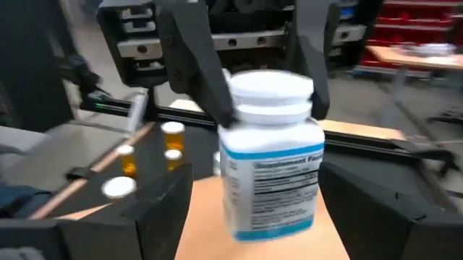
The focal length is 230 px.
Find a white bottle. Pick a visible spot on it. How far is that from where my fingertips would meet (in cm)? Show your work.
Where the fingertips would meet: pixel (255, 170), depth: about 10.9 cm
White bottle: pixel (272, 145), depth: about 10.3 cm
Ahead = object depth - fingertip depth = 10.3 - 10.9 = -0.6 cm
Right of the fingertips: about 0.7 cm
Down from the fingertips: about -1.2 cm
Total distance = sqrt(ahead^2 + right^2 + down^2) = sqrt((-0.6)^2 + 0.7^2 + (-1.2)^2) = 1.5 cm
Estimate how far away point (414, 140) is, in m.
2.284
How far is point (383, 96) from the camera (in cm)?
335.9
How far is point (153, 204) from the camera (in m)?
0.067
